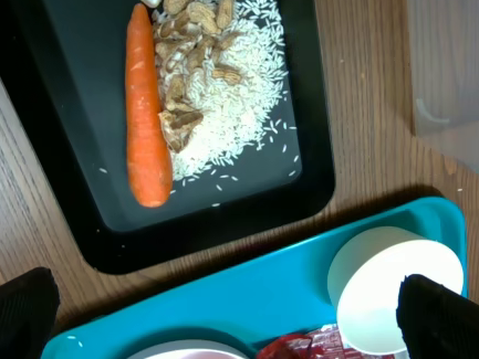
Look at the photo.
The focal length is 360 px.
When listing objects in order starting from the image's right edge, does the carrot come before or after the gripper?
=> after
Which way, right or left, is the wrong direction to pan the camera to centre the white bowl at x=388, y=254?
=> left
